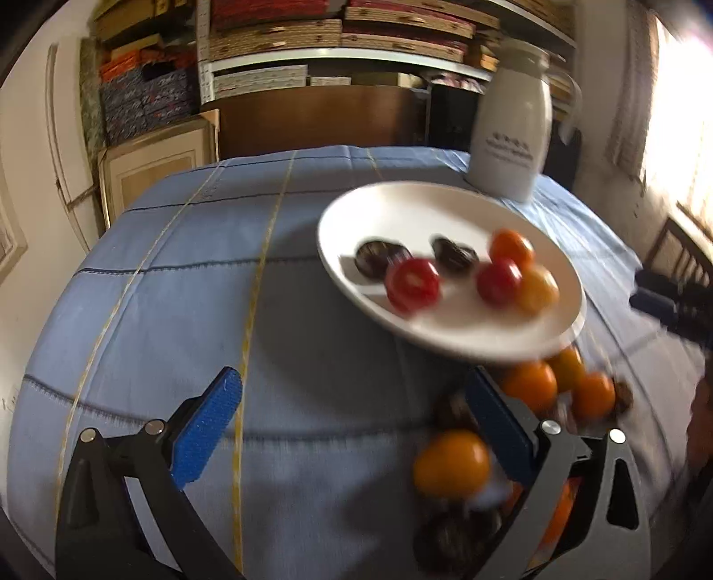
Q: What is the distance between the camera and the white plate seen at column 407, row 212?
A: 31.0 centimetres
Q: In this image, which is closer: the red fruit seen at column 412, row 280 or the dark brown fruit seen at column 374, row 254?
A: the red fruit
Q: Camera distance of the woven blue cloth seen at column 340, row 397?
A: 16.1 centimetres
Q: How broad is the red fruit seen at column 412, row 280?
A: 3.7 centimetres
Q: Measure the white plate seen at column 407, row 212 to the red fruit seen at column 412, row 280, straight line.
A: 16.2 centimetres
